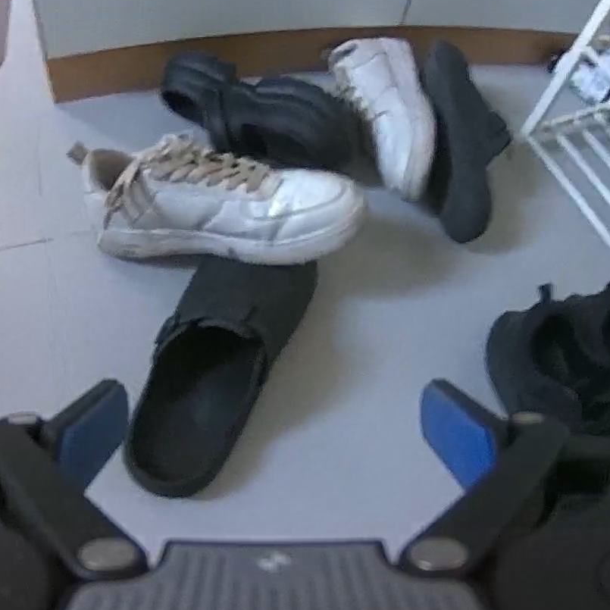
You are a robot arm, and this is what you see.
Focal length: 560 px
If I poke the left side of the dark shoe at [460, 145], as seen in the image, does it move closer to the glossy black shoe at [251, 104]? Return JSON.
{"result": "no"}
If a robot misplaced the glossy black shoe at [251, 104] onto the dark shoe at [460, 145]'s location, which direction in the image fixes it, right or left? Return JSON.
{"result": "left"}
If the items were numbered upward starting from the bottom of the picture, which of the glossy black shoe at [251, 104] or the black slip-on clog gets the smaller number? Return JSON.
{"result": "the black slip-on clog"}
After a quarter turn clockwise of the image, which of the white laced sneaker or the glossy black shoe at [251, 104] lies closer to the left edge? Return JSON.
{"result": "the white laced sneaker"}
